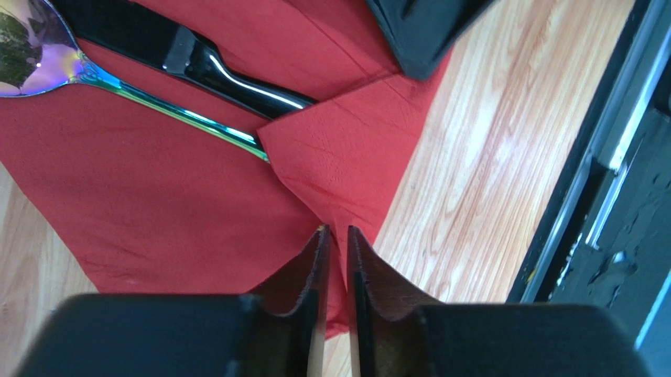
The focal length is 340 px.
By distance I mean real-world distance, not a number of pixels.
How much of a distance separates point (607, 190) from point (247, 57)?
0.253 meters

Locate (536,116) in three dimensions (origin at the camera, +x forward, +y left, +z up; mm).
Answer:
(203, -118, 45)

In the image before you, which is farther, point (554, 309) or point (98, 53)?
point (98, 53)

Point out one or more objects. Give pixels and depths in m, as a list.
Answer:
- black-handled utensil (228, 75): 0.141 m
- iridescent spoon (169, 108): 0.138 m
- napkin (158, 196): 0.145 m

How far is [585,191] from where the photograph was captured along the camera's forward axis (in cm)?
23.6

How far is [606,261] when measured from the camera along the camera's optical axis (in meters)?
0.253

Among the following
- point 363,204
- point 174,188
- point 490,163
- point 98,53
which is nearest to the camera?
point 98,53

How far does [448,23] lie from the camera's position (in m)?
0.133

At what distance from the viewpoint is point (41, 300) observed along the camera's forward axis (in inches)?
5.53

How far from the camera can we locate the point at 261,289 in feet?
0.261

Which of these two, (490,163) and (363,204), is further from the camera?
(490,163)

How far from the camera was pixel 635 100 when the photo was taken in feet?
0.747

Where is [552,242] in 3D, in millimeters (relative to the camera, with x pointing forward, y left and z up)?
(238, -150, -35)

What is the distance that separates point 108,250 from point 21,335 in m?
0.050

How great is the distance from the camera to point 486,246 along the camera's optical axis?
0.215 metres

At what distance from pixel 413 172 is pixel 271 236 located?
0.082 m

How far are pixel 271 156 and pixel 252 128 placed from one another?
15 millimetres

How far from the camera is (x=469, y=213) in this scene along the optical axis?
0.205 metres
